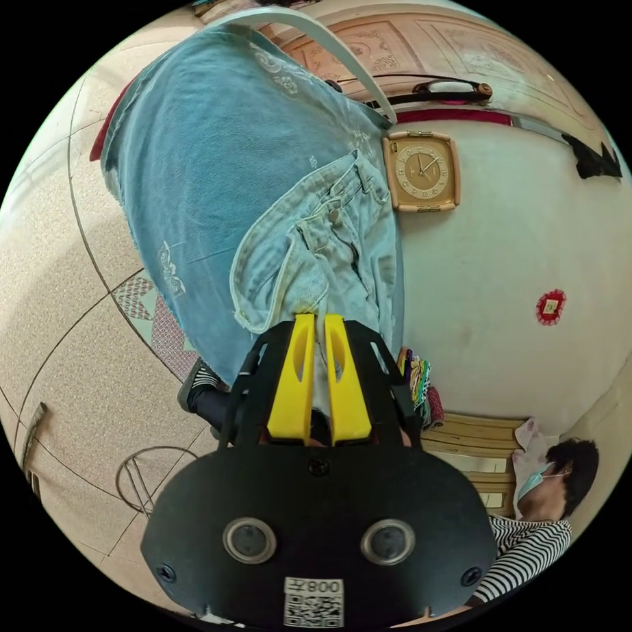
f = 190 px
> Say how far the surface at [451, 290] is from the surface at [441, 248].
0.337 m
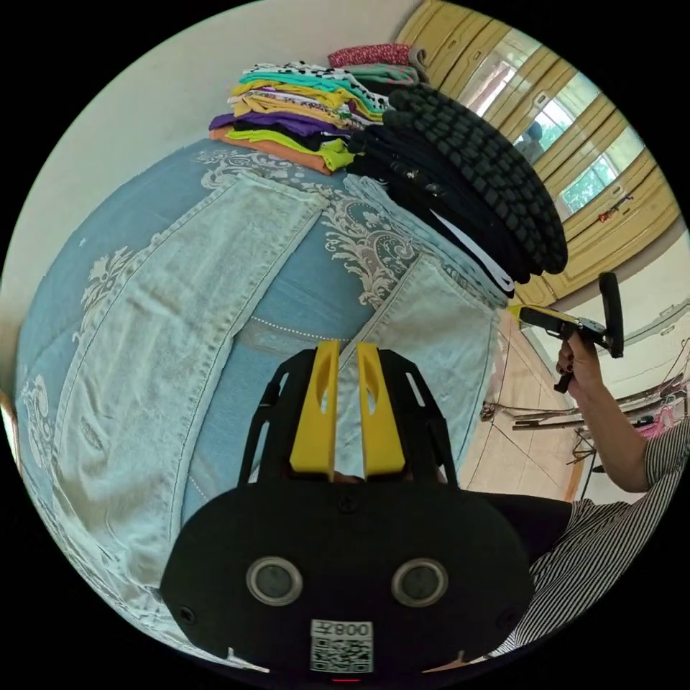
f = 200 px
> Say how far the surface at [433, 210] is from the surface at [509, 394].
1.755 m
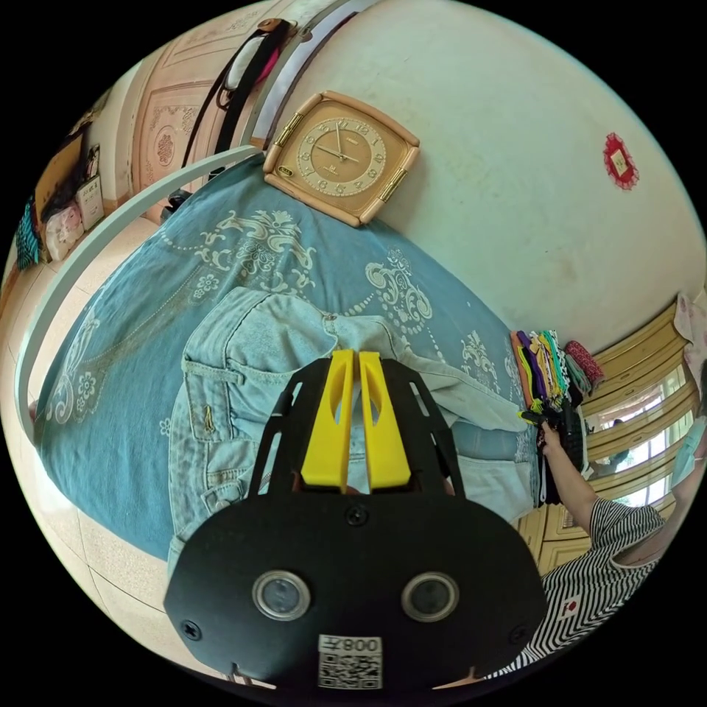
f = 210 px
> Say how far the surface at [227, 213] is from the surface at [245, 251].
0.173 m
